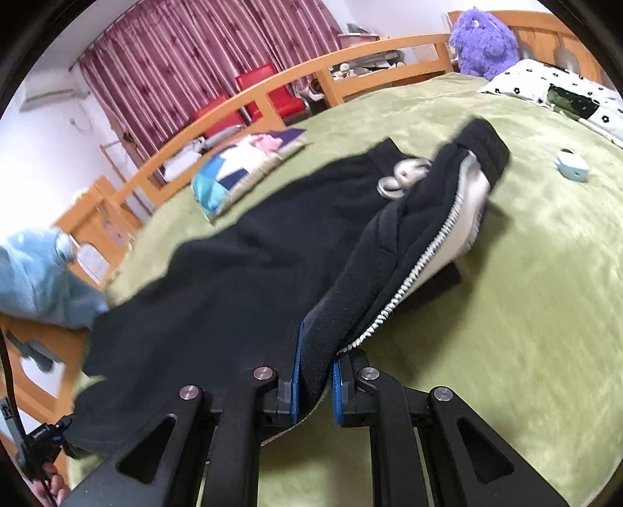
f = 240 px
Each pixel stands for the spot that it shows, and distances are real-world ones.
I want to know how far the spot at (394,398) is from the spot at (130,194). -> Close to 51 inches.
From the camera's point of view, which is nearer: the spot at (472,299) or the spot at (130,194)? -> The spot at (472,299) is nearer.
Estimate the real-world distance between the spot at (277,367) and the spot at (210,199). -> Approximately 21 inches.
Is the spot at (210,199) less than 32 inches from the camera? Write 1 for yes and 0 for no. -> 1
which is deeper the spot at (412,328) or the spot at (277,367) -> The spot at (412,328) is deeper.
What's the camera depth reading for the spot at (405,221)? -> Looks like 4 inches.
